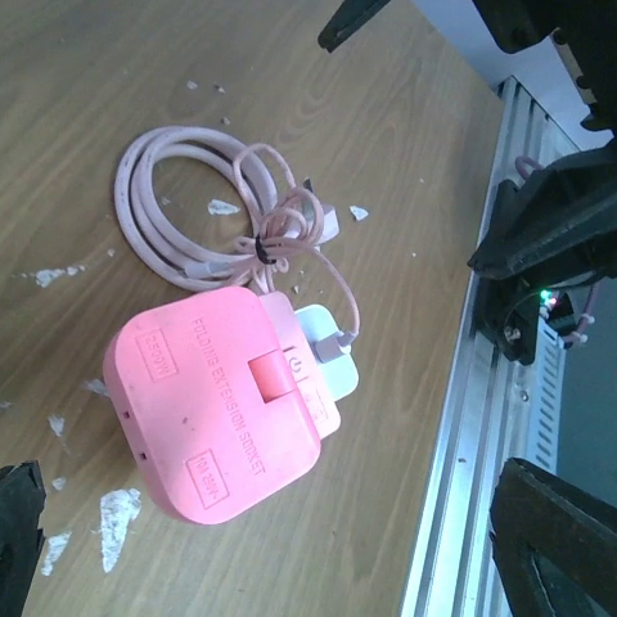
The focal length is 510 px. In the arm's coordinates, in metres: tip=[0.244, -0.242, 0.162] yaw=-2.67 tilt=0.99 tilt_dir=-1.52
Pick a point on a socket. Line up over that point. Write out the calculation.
Socket: at (219, 417)
Where the gripper would land: (166, 508)
Error right in the image ≈ 0.014 m
Error up in the image ≈ 0.025 m
Image right, in the arm's axes = (cos(yaw), sin(yaw)) = (cos(-2.67), sin(-2.67)) = (-0.891, -0.454)
Image up, in the arm's axes = (-sin(yaw), cos(yaw)) = (0.454, -0.891)
Move = error right × image right + error up × image up = 0.014 × (-0.891, -0.454) + 0.025 × (0.454, -0.891) = (-0.001, -0.029) m
Target = tip + move = (0.244, -0.242) + (-0.001, -0.029) = (0.243, -0.271) m
Length of the move = √((-0.001)² + (-0.029)²) = 0.029 m
Lined up to begin with (within 0.02 m)? 0.029 ≥ 0.02, so no
